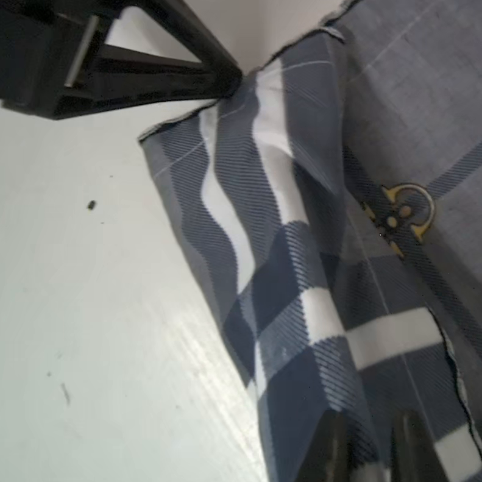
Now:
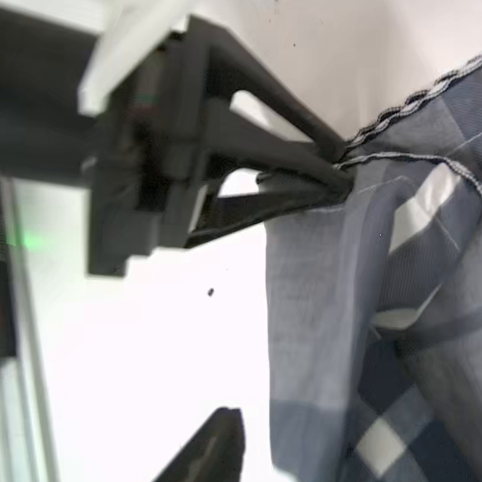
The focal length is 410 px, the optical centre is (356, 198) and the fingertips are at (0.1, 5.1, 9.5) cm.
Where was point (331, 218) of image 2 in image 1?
[236, 99]
